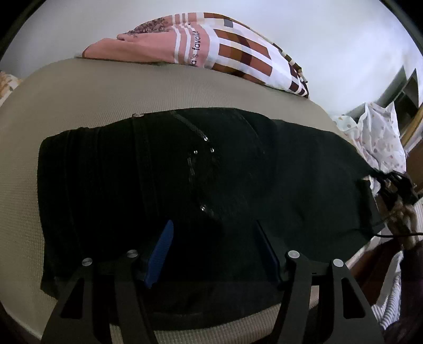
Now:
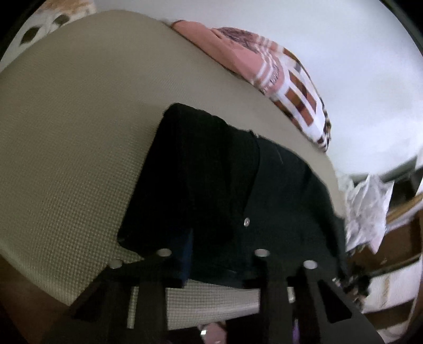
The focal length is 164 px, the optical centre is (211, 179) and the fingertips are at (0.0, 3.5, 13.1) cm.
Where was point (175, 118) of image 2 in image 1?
[41, 155]
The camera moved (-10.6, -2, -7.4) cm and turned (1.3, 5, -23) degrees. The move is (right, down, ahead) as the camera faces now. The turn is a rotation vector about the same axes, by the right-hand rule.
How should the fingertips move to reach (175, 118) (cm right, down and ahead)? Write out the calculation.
In image 1: (41, 155)
Lens distortion: too large to triangulate
Depth by eye ≈ 14.4 cm
Right of the camera ≈ -3.4 cm
Down from the camera ≈ -5.7 cm
Offset = (right, down, depth) − fingertips = (-3.4, -5.7, 14.4) − (0.0, 3.5, 13.1) = (-3.4, -9.2, 1.3) cm
Between the fingers? no
